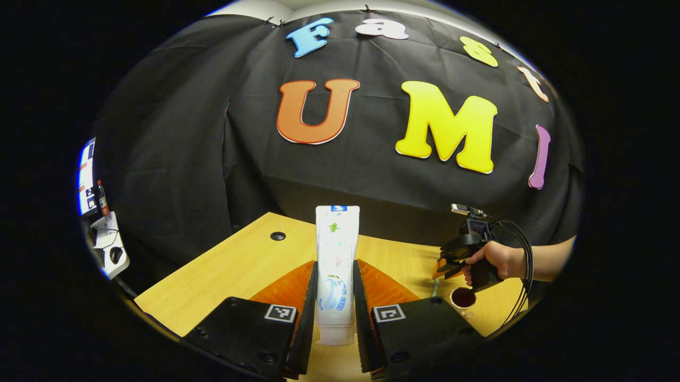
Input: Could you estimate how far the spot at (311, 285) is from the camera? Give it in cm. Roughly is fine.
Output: 10 cm.
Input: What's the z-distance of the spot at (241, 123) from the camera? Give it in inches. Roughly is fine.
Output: 20 in.
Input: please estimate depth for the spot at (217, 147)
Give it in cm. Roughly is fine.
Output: 51 cm.
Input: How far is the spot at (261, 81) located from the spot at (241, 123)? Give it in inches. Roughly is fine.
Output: 9 in.
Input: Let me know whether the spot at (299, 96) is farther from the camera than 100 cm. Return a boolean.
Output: False
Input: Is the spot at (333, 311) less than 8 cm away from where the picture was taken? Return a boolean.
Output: False
